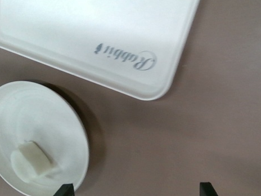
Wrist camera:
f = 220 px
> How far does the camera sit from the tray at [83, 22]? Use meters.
0.31 m
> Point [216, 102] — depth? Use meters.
0.27 m
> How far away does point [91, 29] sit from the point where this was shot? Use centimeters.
31 cm
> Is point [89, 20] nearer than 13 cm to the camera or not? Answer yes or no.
no
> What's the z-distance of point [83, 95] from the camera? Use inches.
13 in
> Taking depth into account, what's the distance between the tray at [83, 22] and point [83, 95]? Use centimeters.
10 cm
